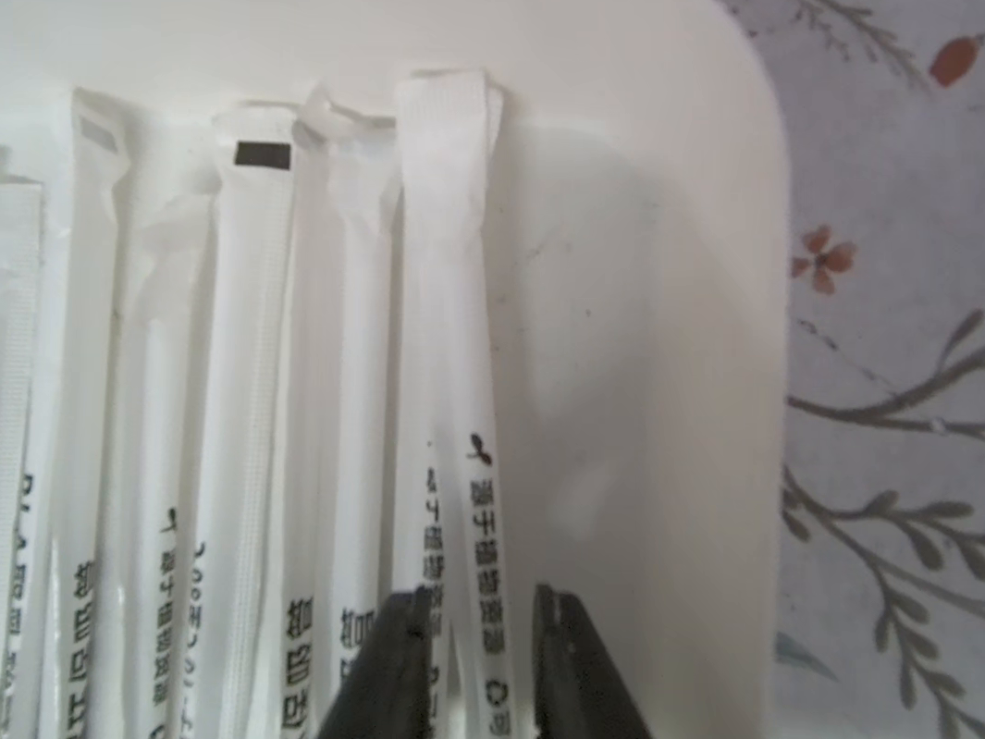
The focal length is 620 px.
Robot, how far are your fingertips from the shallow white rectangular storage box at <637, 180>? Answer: 75 millimetres.
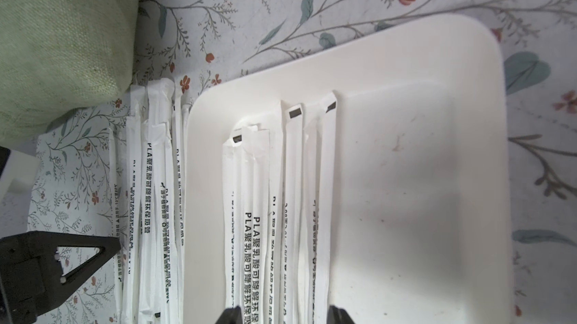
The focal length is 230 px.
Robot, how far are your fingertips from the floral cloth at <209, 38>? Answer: 251 millimetres.
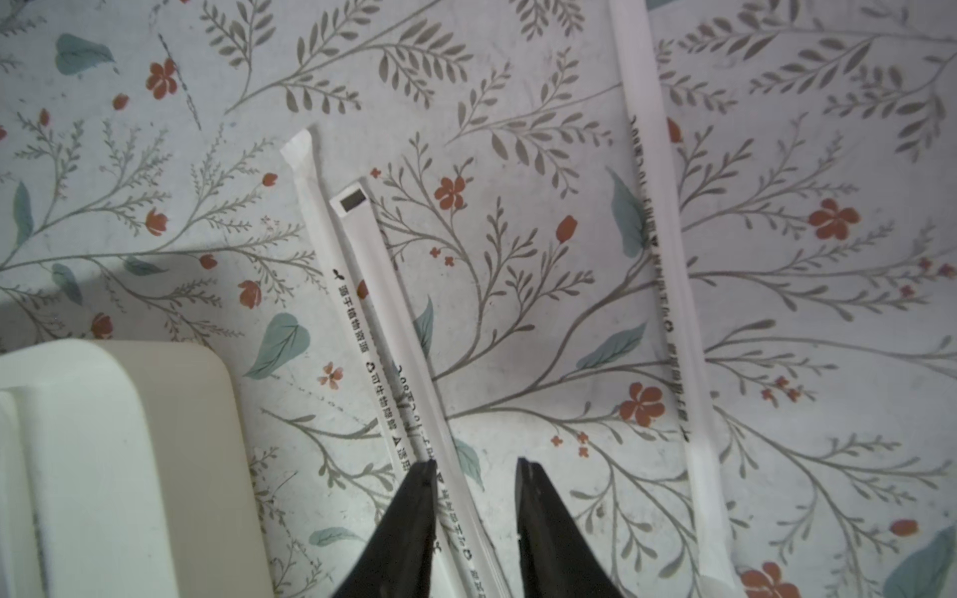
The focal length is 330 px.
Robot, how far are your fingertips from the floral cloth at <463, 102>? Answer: 129 millimetres.
